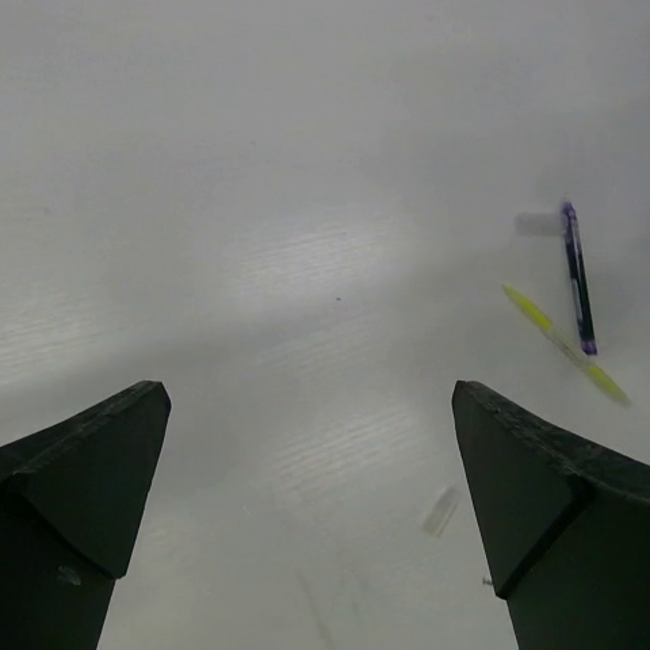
(1) To get farther from the blue pen @ (570, 220), which way should the gripper slide sideways in the camera's view, left or right?
Solution: Left.
(2) Which half of a mirrored copy of this photo contains the blue pen @ (570, 220), left or right?
Solution: Left.
